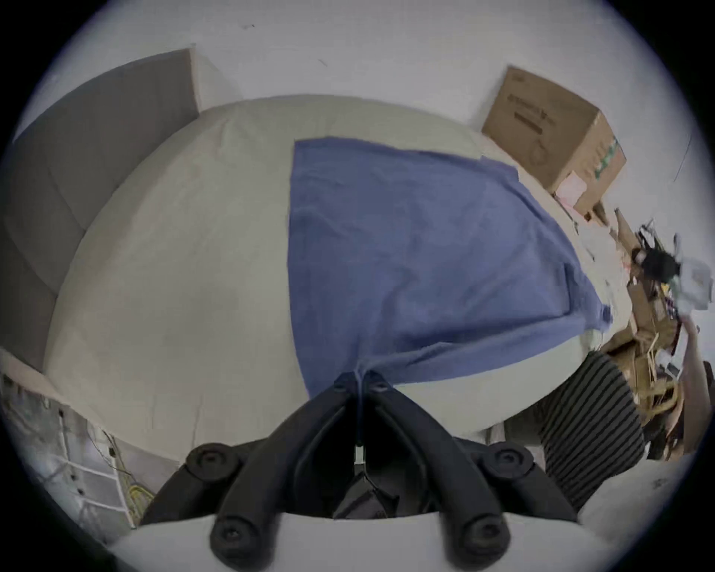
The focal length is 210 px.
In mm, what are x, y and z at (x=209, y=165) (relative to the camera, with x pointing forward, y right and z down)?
(294, -283, -231)

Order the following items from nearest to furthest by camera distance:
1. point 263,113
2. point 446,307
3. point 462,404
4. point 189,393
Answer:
point 189,393 < point 462,404 < point 446,307 < point 263,113

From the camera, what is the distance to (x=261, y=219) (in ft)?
0.78

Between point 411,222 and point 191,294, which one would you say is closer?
point 191,294

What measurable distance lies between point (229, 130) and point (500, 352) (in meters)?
0.73

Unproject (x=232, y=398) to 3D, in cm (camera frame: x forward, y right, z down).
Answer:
(14.0, -10.4, 9.2)

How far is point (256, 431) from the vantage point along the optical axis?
0.13m

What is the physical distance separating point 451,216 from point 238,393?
1.149ft

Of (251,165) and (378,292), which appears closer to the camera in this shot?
(378,292)

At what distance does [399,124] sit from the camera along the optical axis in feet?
1.72

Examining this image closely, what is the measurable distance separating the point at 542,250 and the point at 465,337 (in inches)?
12.03

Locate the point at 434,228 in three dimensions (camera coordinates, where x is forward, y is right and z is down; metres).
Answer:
(0.276, 0.106, -0.082)

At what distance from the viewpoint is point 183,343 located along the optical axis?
152mm

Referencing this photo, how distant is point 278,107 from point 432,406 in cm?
88.9

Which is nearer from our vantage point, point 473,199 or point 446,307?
point 446,307

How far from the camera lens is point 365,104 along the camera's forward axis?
63.9 centimetres

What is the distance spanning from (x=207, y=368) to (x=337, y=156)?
0.38 metres

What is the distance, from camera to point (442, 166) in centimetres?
39.3

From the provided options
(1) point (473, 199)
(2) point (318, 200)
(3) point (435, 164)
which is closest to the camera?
(2) point (318, 200)

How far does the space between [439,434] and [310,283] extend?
0.18 m

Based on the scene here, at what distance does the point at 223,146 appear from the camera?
0.34m

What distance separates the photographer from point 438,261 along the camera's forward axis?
0.25m

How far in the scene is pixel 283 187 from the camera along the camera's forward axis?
0.903 ft
